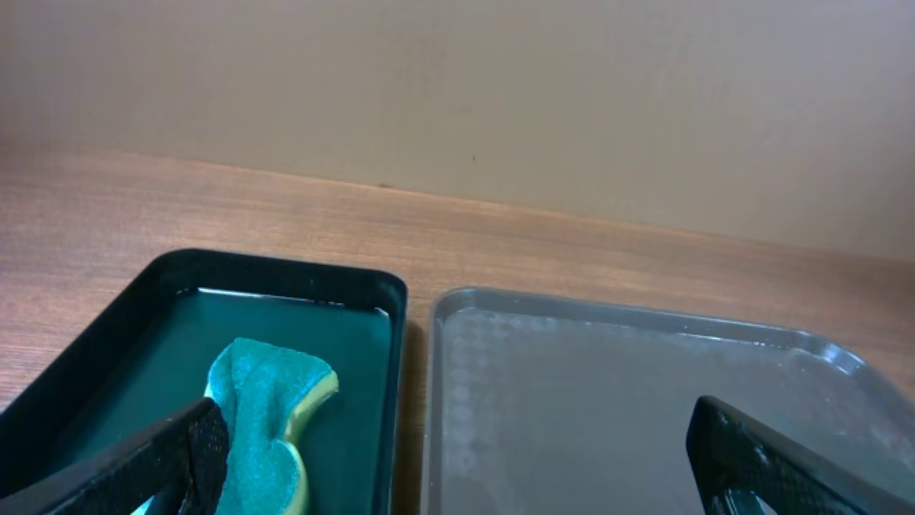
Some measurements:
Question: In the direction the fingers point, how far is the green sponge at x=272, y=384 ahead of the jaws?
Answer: 13.9 cm or so.

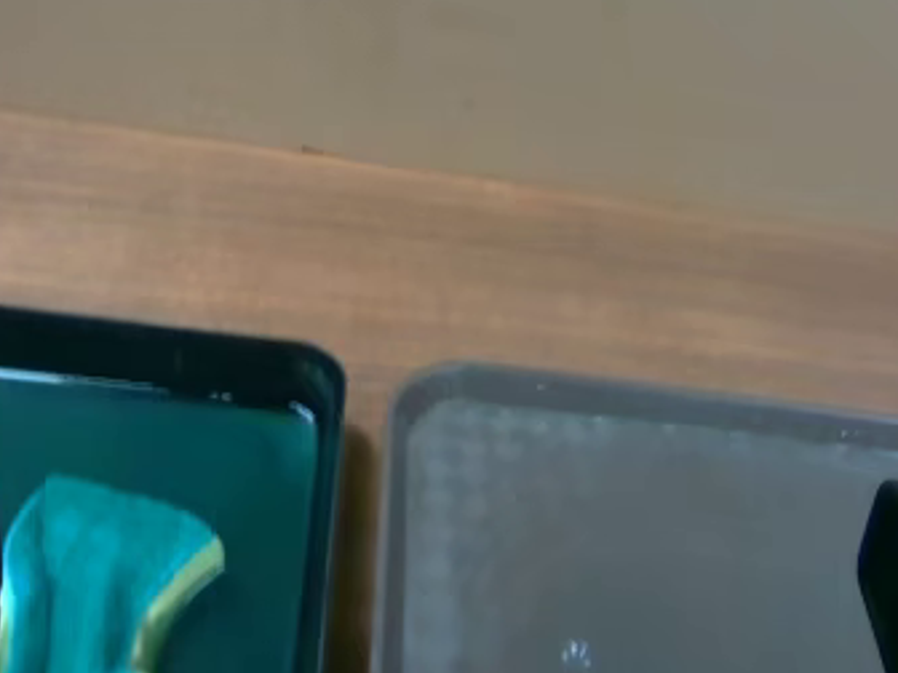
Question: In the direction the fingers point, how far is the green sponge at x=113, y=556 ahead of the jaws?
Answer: 14.6 cm or so.

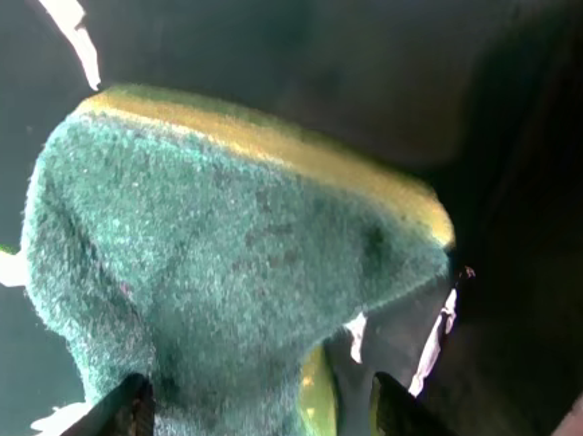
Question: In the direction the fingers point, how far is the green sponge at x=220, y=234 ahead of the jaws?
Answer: 0.8 cm or so.

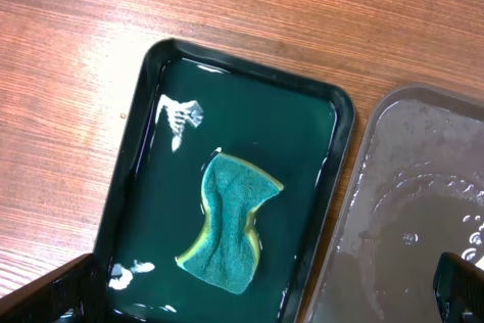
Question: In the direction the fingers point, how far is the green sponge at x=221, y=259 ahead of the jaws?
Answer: 15.5 cm or so.

